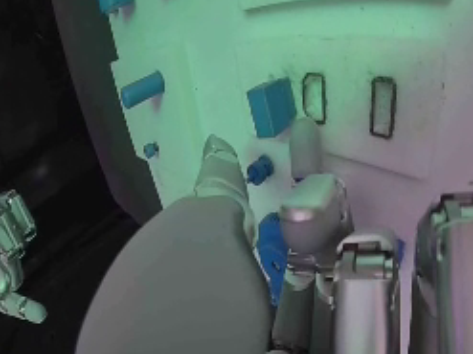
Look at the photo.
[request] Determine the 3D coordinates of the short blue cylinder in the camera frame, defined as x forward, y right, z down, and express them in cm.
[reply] (20.7, -9.8, -8.4)
